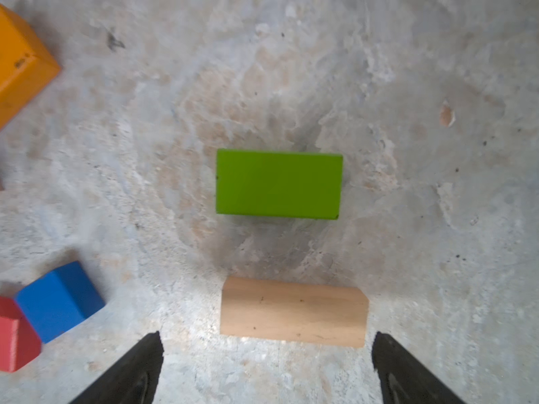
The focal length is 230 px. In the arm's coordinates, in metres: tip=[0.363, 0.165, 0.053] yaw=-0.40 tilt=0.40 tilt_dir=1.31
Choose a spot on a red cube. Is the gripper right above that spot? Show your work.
Red cube: pixel (2, 344)
Spot straight below the gripper: (266, 319)
Error right in the picture ≈ -0.145 m
Error up in the picture ≈ -0.016 m
Picture right, in the arm's axes = (cos(yaw), sin(yaw)) = (cos(-0.40), sin(-0.40)) = (0.921, -0.389)
Picture up, in the arm's axes = (-sin(yaw), cos(yaw)) = (0.389, 0.921)
Move = error right * picture right + error up * picture up = -0.145 * (0.921, -0.389) + (-0.016) * (0.389, 0.921) = (-0.140, 0.042) m
New position = tip + move = (0.363, 0.165) + (-0.140, 0.042) = (0.223, 0.207) m
Distance to move = sqrt((-0.140)^2 + 0.042^2) = 0.146 m
Lined up (within 0.02 m)? 0.146 >= 0.02, so no
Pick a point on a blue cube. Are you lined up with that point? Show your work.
Blue cube: pixel (60, 299)
Spot straight below the gripper: (266, 319)
Error right in the picture ≈ -0.108 m
Error up in the picture ≈ 0.010 m
Picture right, in the arm's axes = (cos(yaw), sin(yaw)) = (cos(-0.40), sin(-0.40)) = (0.921, -0.389)
Picture up, in the arm's axes = (-sin(yaw), cos(yaw)) = (0.389, 0.921)
Move = error right * picture right + error up * picture up = -0.108 * (0.921, -0.389) + 0.010 * (0.389, 0.921) = (-0.096, 0.051) m
New position = tip + move = (0.363, 0.165) + (-0.096, 0.051) = (0.267, 0.216) m
Distance to move = sqrt((-0.096)^2 + 0.051^2) = 0.109 m
Lined up (within 0.02 m)? 0.109 >= 0.02, so no
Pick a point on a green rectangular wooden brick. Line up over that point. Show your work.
Green rectangular wooden brick: pixel (287, 184)
Spot straight below the gripper: (266, 319)
Error right in the picture ≈ 0.010 m
Error up in the picture ≈ 0.064 m
Picture right, in the arm's axes = (cos(yaw), sin(yaw)) = (cos(-0.40), sin(-0.40)) = (0.921, -0.389)
Picture up, in the arm's axes = (-sin(yaw), cos(yaw)) = (0.389, 0.921)
Move = error right * picture right + error up * picture up = 0.010 * (0.921, -0.389) + 0.064 * (0.389, 0.921) = (0.034, 0.055) m
New position = tip + move = (0.363, 0.165) + (0.034, 0.055) = (0.397, 0.220) m
Distance to move = sqrt(0.034^2 + 0.055^2) = 0.065 m
Lined up already (within 0.02 m)? 0.065 >= 0.02, so no
